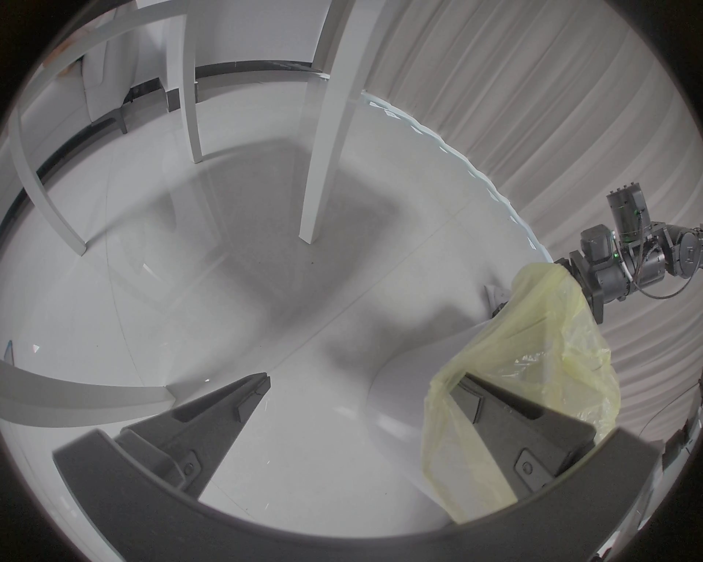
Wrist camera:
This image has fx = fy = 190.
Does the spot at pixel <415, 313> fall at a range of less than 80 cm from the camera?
yes
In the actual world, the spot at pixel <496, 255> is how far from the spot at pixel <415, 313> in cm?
about 46.1 cm
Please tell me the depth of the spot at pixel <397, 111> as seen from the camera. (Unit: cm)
about 101.2 cm
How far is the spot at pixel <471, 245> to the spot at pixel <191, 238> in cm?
about 69.5 cm
